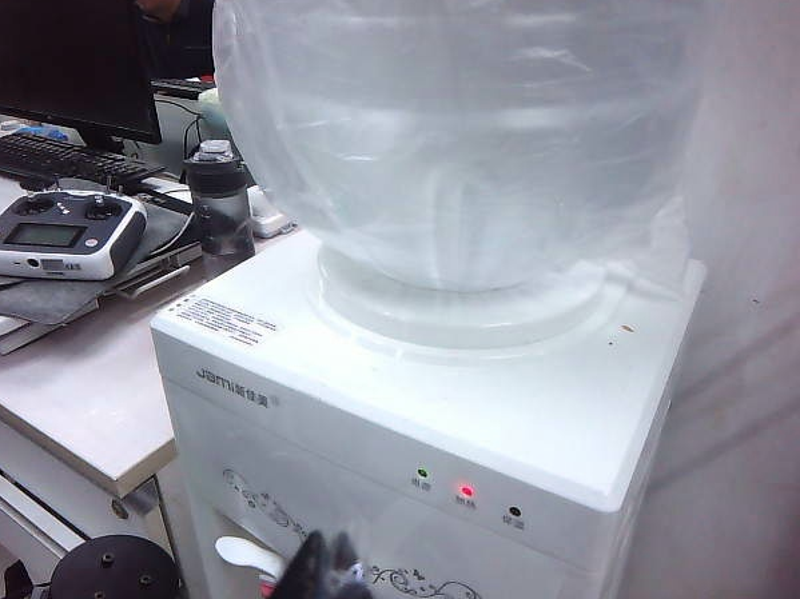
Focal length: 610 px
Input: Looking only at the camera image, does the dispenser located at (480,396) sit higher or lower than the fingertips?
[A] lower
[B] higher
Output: B
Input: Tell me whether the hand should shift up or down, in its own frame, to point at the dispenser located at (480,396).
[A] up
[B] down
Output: B
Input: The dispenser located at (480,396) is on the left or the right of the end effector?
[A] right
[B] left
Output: A
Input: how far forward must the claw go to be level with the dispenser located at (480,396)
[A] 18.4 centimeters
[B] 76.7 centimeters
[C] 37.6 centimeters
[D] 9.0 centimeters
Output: A
